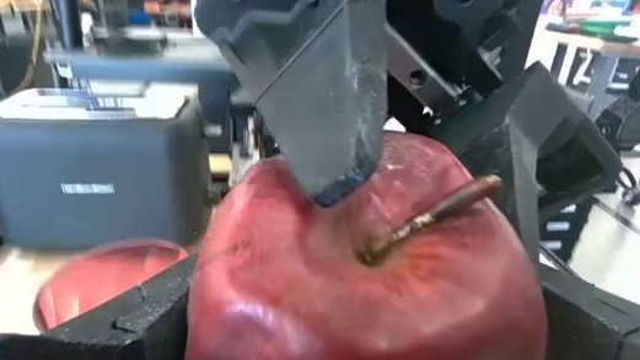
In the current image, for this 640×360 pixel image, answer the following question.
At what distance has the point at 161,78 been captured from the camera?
3.078 feet

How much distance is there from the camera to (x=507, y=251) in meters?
0.07

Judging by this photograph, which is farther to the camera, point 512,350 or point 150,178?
point 150,178

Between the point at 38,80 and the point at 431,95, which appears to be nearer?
the point at 431,95

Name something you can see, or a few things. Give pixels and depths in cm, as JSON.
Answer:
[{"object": "dark-red apple", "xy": [364, 296], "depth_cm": 6.1}]

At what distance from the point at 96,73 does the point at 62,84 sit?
0.10 metres

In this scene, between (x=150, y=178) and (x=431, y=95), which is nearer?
(x=431, y=95)

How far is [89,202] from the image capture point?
46.1cm

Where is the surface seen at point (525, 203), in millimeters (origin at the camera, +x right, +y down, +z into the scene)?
(48, 5, 93)

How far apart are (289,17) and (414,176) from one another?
0.156ft

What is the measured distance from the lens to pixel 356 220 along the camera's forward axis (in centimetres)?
7.2

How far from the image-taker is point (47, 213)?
1.517 feet

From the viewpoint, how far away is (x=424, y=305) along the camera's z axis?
6.1cm

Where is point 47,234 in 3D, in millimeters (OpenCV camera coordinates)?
(-329, 65, 473)

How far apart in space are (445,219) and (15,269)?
555mm

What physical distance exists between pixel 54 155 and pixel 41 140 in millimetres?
20

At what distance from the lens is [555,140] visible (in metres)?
0.12

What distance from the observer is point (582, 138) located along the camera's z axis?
13.2 cm
